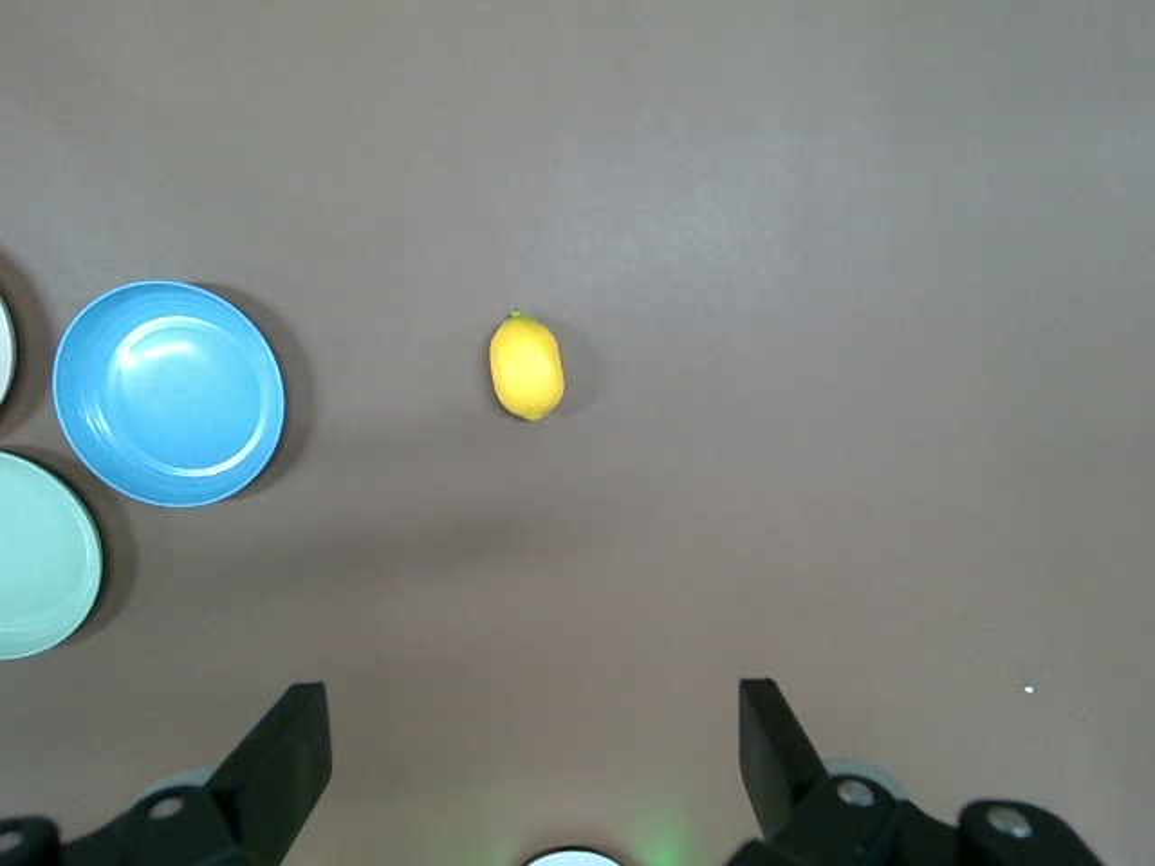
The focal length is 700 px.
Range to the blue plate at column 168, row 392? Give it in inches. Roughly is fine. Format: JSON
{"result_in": 24}
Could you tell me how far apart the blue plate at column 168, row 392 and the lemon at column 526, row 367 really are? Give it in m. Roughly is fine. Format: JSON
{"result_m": 0.33}
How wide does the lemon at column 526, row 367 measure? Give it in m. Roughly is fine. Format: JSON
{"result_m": 0.06}
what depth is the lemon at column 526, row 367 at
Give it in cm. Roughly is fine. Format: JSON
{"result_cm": 57}
